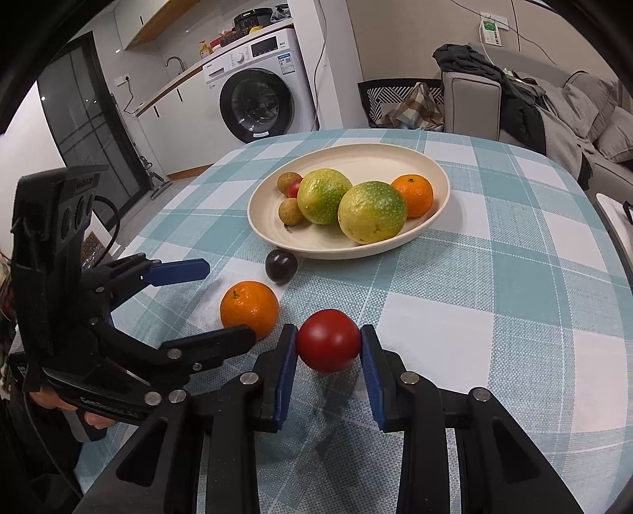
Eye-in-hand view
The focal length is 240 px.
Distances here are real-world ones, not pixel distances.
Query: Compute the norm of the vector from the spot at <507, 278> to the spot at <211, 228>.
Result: The straight-line distance between the spot at <507, 278> and the spot at <211, 228> is 326 millimeters.
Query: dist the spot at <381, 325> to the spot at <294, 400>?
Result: The 3D distance between the spot at <381, 325> and the spot at <294, 400> comes to 75 millimeters.
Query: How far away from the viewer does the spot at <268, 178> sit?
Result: The z-distance from the camera to the spot at <268, 178> is 274 millimeters.
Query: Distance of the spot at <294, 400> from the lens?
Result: The spot at <294, 400> lies at roughly 134 millimeters from the camera.
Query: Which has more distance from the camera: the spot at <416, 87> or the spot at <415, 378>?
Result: Looking at the spot at <415, 378> and the spot at <416, 87>, the one further back is the spot at <416, 87>.
